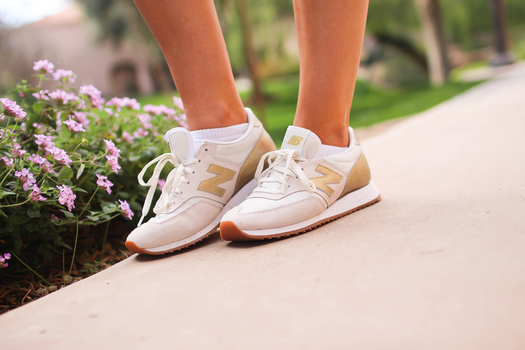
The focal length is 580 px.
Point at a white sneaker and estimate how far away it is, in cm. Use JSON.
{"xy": [301, 189], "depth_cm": 87.3}
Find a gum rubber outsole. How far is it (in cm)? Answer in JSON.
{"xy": [242, 235], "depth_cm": 82.0}
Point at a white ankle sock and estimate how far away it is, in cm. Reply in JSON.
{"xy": [218, 134], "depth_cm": 91.8}
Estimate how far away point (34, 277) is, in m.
0.918
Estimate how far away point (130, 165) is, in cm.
105.3
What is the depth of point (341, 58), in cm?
90.8
